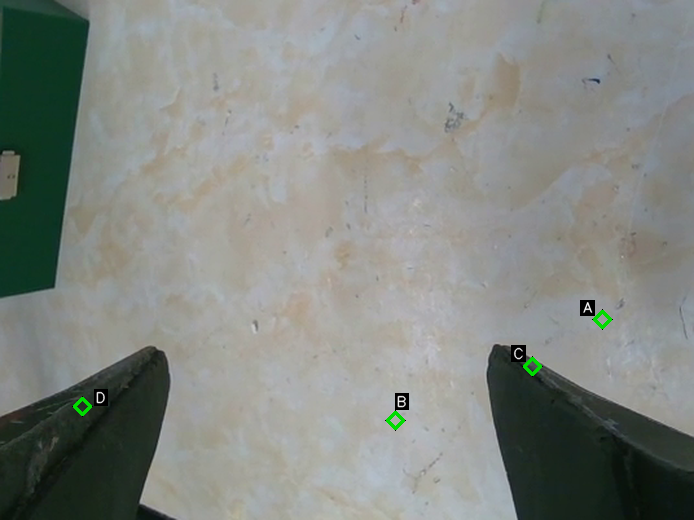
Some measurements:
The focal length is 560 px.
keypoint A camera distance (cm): 22
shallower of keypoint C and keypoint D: keypoint D
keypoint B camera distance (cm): 29
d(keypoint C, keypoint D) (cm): 9
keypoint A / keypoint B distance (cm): 12
